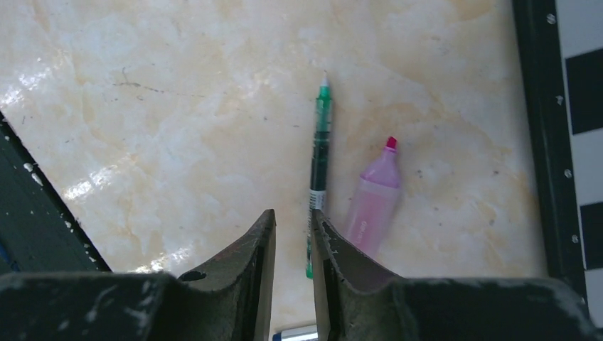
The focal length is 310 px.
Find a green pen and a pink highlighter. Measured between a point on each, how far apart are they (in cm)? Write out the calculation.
Green pen: at (323, 99), depth ≈ 16.4 cm
Pink highlighter: at (377, 191), depth ≈ 16.6 cm
Difference in the image plane ≈ 5.7 cm
Depth difference = 16.6 − 16.4 = 0.2 cm
Distance = √(difference in the image plane² + depth difference²) = √(5.7² + 0.2²) = 5.7 cm
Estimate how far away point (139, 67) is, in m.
0.18
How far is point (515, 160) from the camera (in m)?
0.17
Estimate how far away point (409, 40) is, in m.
0.16
